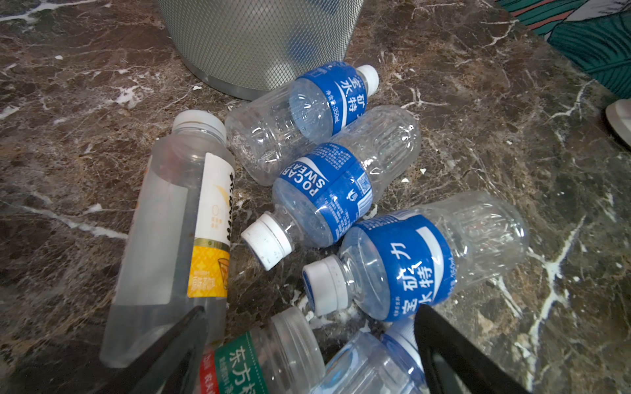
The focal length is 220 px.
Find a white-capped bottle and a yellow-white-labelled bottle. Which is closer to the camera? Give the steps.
White-capped bottle: at (327, 187), depth ≈ 14.3 cm
Yellow-white-labelled bottle: at (176, 259), depth ≈ 11.9 cm
Comparison: 11.9 < 14.3
Answer: yellow-white-labelled bottle
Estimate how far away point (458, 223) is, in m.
0.151
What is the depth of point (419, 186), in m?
0.236
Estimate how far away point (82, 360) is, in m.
0.135
